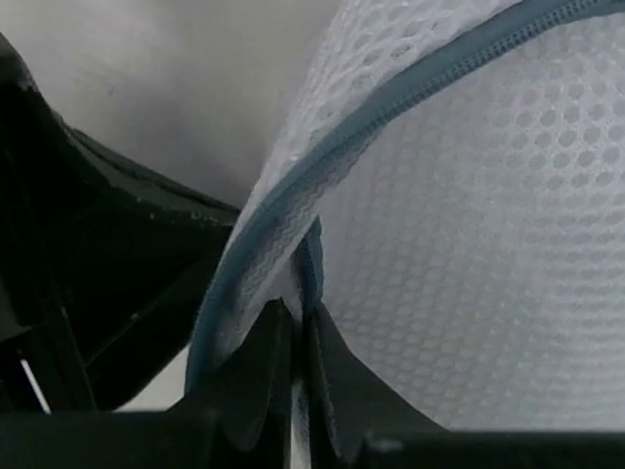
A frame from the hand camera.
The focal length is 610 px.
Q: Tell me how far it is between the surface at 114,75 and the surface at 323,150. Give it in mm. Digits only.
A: 120
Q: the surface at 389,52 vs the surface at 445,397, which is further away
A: surface at 445,397
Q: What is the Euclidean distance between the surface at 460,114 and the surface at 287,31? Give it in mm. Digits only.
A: 61
